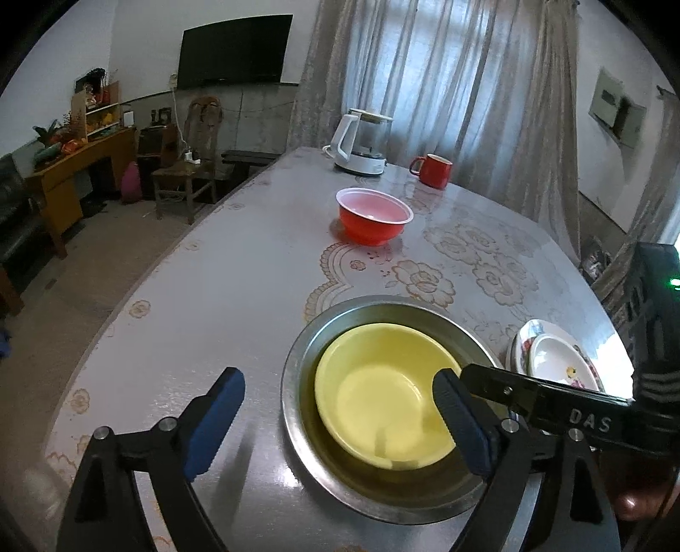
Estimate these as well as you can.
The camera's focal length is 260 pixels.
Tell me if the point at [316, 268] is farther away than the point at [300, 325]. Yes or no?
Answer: yes
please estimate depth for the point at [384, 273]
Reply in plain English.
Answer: 32.7 centimeters or so.
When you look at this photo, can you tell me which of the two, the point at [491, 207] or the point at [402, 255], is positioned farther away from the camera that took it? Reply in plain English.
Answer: Probably the point at [491, 207].
